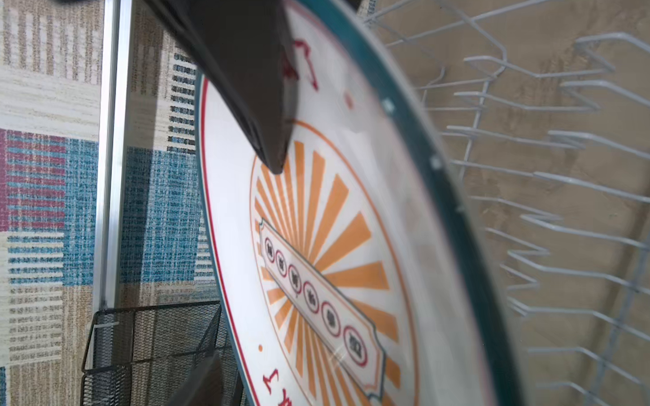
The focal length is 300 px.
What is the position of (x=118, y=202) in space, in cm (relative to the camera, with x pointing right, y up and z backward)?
(-29.6, 0.1, -42.3)

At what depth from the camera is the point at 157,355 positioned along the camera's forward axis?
55.0 cm

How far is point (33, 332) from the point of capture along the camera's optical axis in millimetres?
454

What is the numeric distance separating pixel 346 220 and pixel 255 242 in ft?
0.30

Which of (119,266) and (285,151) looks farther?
(119,266)

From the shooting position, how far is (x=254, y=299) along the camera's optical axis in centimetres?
17.6

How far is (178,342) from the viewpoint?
0.56 m

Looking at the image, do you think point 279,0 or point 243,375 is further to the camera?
point 243,375

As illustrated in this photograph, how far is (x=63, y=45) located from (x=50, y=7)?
4.2 cm

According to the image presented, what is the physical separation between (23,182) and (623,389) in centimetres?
67.0

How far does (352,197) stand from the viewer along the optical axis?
83mm

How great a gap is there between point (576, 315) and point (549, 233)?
0.201ft

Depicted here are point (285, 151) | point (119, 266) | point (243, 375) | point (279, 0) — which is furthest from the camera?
point (119, 266)

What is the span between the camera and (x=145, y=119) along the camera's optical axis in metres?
0.46

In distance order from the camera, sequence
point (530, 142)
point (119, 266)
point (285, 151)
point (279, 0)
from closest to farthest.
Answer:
point (279, 0) → point (285, 151) → point (530, 142) → point (119, 266)

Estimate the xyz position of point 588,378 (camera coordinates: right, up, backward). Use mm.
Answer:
(196, -122, -228)

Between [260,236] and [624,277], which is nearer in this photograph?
[260,236]

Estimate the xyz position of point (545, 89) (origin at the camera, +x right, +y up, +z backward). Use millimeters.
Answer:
(195, 94, -271)

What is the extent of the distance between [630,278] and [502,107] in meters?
0.17

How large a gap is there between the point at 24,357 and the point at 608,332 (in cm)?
72.6

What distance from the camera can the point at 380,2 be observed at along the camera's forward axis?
0.51m

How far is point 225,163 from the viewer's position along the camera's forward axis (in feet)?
0.53

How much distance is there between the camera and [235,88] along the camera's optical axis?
75 mm
